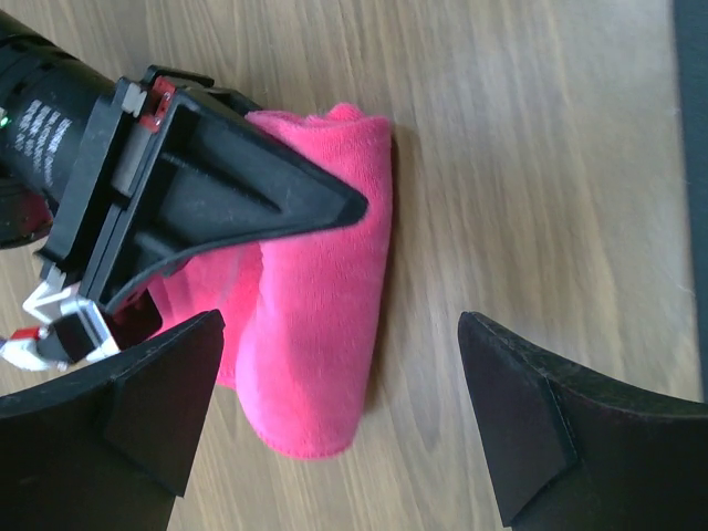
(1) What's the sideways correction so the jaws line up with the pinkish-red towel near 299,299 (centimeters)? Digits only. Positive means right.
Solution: -1.9
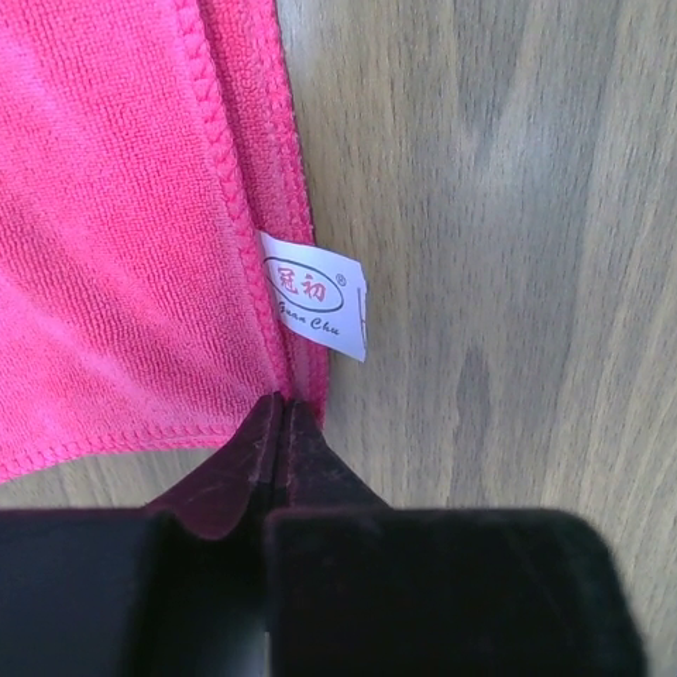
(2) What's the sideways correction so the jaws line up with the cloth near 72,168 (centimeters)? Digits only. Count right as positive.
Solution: -4.3
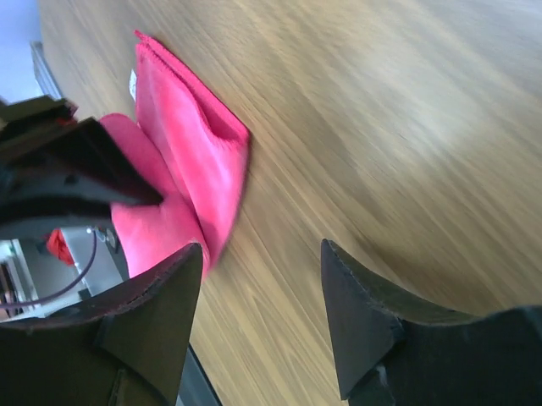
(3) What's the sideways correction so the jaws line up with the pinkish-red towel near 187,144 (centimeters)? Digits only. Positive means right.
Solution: -5.2
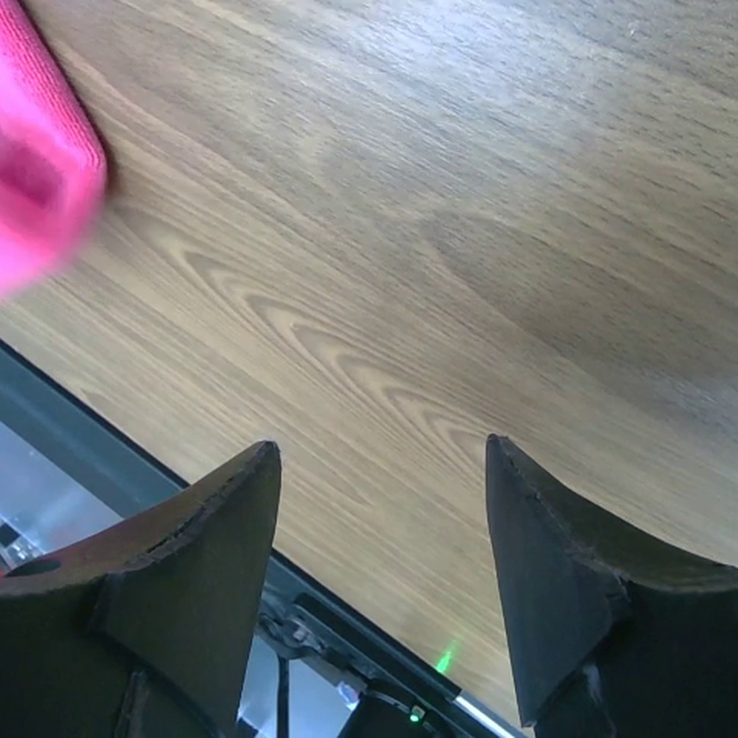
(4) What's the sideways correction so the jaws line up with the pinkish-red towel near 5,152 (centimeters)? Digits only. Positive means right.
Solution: -13.7
